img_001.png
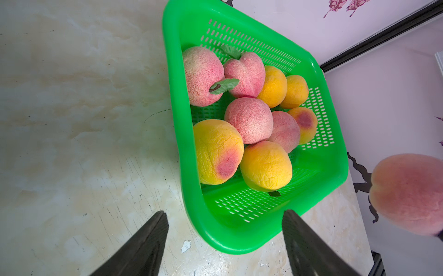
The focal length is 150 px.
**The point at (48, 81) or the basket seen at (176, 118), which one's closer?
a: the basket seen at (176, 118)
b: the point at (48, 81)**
a

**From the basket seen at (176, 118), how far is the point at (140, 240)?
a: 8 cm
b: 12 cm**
a

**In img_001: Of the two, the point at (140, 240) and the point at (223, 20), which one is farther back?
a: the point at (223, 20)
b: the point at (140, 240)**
a

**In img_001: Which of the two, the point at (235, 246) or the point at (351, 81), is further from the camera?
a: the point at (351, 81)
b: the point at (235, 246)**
a

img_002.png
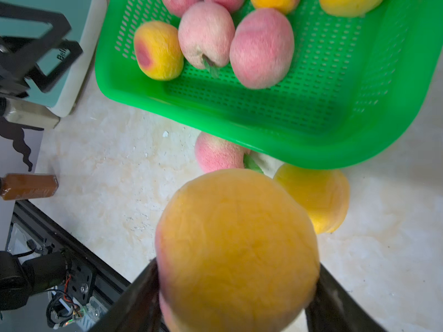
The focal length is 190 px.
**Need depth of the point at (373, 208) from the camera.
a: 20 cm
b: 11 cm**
a

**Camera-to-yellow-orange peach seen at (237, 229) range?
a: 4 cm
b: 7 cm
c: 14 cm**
b

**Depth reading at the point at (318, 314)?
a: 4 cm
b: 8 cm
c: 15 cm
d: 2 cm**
b

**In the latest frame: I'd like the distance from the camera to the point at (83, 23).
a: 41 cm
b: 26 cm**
a

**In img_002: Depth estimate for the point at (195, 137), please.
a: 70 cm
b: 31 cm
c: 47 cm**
b

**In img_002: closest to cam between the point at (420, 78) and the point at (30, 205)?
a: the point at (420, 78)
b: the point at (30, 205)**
a

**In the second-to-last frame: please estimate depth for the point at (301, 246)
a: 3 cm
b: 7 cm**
b

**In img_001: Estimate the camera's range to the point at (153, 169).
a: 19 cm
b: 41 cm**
a

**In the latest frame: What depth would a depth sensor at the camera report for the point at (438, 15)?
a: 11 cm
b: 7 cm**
a

